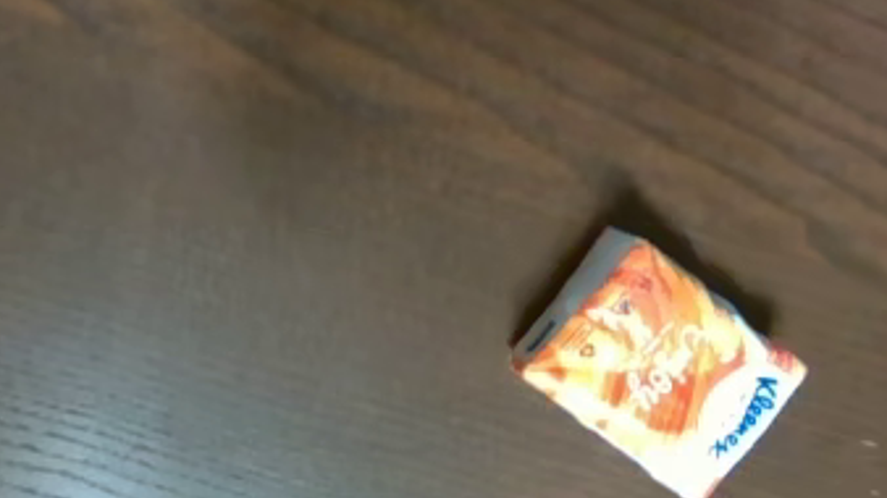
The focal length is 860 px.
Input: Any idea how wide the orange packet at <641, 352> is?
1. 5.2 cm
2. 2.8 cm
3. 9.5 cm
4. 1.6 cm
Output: 1.
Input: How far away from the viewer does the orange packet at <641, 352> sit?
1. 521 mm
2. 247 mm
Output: 2.
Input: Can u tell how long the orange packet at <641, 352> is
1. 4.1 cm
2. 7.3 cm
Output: 2.
